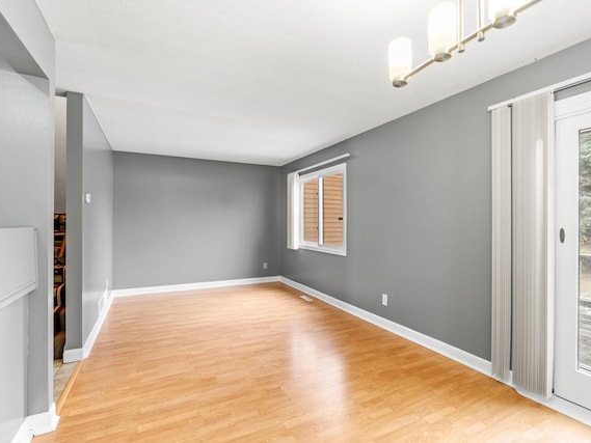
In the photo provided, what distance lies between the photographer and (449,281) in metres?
2.73

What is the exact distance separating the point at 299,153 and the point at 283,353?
3.29 meters

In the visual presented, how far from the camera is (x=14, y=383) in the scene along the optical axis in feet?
5.56

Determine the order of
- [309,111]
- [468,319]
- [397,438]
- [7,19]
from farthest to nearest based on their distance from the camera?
[309,111] > [468,319] > [397,438] > [7,19]

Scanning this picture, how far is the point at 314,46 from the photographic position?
2002 mm

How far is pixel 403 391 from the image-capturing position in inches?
85.8

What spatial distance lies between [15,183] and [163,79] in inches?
51.1

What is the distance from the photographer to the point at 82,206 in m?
2.79

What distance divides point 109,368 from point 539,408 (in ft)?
10.5

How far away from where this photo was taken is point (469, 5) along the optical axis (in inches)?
63.5

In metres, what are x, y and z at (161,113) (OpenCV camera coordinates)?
(-1.42, -1.15, 3.36)

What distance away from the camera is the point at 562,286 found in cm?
199

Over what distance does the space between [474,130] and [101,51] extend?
9.41 feet

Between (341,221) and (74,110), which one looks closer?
(74,110)

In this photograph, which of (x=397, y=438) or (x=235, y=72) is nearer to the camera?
(x=397, y=438)

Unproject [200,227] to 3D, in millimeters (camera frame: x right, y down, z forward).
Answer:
(-1697, 113, 5673)

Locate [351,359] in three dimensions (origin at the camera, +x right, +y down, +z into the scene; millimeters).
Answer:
(501, 1221, 2706)

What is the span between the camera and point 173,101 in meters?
3.01

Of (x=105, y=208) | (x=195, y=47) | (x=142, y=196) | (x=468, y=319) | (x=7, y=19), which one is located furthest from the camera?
(x=142, y=196)

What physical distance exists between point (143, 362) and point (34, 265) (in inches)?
53.3

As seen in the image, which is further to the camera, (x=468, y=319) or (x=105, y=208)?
(x=105, y=208)

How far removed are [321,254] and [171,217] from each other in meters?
2.70

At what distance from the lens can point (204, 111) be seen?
3281 millimetres
